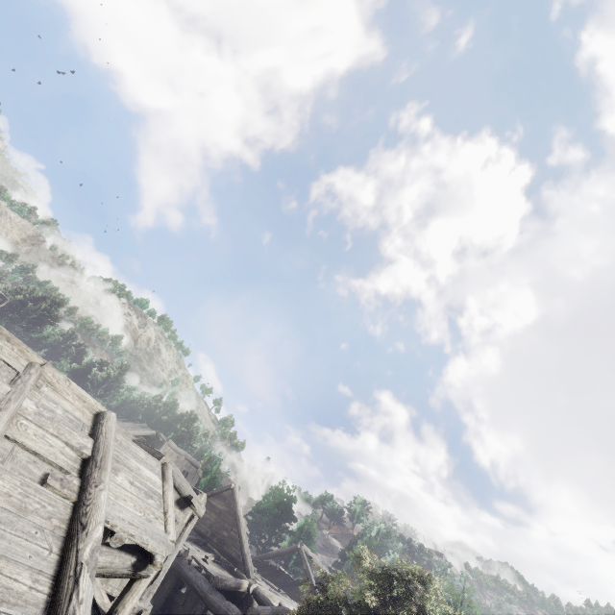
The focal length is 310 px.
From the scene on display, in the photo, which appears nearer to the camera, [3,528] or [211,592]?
[3,528]

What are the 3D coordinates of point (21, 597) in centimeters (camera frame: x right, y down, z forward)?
(-373, 378, 401)

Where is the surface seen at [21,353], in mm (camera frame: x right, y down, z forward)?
(-6631, 1059, 7133)

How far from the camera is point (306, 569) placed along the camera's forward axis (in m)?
22.2

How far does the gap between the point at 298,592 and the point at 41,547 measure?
28.9 meters

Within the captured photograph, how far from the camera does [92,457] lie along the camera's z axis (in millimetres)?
6680

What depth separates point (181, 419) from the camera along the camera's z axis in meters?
78.6

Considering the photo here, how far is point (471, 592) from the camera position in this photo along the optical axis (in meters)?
23.2

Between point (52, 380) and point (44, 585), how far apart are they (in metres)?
4.49

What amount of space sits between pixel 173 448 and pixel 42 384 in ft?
76.5

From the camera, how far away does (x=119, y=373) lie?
62.9m

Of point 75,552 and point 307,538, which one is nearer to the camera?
point 75,552

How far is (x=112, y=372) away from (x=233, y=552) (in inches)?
2284

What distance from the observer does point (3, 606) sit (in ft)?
12.4

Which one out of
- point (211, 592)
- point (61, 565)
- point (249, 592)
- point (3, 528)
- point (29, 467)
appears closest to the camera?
point (3, 528)

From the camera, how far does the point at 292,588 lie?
25.8 metres

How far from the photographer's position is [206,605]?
12531 mm

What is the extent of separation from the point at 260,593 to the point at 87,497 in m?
12.8

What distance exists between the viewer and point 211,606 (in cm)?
1228

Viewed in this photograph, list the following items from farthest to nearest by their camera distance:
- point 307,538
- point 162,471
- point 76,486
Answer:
point 307,538 > point 162,471 > point 76,486

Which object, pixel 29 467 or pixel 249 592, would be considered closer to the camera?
pixel 29 467

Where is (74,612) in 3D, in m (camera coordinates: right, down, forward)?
(-3.11, 4.07, 4.10)

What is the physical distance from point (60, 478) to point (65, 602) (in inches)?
86.2
